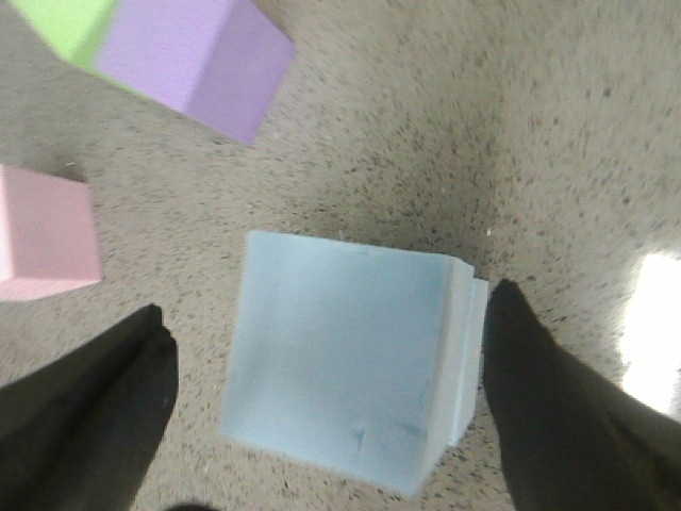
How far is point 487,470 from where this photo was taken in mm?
231

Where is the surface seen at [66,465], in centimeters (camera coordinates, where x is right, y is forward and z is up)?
(-3.8, 7.2, -3.2)

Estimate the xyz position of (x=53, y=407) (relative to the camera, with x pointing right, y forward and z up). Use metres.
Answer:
(-0.039, 0.071, -0.024)

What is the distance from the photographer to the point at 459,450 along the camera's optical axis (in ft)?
0.77

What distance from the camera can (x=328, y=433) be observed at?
0.14 meters

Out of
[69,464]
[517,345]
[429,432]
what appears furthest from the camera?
[429,432]

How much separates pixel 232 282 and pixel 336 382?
0.527 ft

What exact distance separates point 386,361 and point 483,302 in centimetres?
9.8

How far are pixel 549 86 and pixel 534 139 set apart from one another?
0.082 ft

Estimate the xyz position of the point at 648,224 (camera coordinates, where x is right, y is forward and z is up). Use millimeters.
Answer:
(128, 219, 3)

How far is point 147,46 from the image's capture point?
24.3cm

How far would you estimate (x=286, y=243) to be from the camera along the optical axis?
14.5cm

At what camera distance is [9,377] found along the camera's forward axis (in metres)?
0.33

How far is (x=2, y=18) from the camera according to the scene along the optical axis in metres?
0.37

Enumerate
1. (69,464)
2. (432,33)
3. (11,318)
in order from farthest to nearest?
(11,318), (432,33), (69,464)

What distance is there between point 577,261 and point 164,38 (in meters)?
0.21

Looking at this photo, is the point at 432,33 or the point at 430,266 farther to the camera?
the point at 432,33

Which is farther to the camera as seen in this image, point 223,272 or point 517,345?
point 223,272

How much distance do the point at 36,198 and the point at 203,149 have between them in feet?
0.30

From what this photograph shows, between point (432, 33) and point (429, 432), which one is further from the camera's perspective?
point (432, 33)

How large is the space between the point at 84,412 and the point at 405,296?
3.06 inches

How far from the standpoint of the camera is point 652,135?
0.728 ft

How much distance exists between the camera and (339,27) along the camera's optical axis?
0.28 meters
